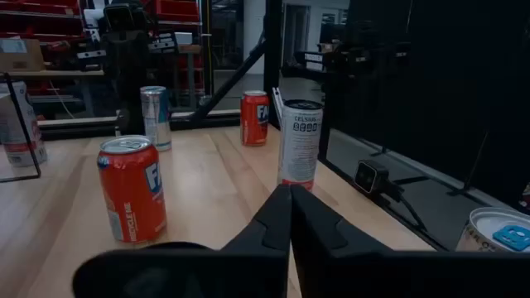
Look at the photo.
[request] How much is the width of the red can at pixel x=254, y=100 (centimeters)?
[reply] The estimated width of the red can at pixel x=254, y=100 is 6.1 cm.
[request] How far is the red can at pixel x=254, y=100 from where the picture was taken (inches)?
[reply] Seen from the camera, the red can at pixel x=254, y=100 lies at a depth of 23.5 in.
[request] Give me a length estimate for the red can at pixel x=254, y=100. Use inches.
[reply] Judging from the image, the red can at pixel x=254, y=100 is about 5.0 in long.
